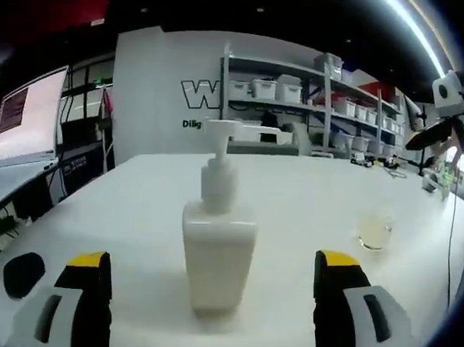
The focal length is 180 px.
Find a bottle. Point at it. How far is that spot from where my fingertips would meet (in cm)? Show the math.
Where the fingertips would meet: at (209, 246), depth ~ 12.4 cm
Bottle: at (219, 225), depth ~ 12.6 cm
Ahead = object depth - fingertip depth = 12.6 - 12.4 = 0.2 cm
Right of the fingertips ~ 0.7 cm
Down from the fingertips ~ -1.6 cm
Total distance = sqrt(ahead**2 + right**2 + down**2) = sqrt(0.2**2 + 0.7**2 + (-1.6)**2) = 1.8 cm
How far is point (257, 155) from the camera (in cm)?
106.9
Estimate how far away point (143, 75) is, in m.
2.214
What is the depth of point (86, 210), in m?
0.355
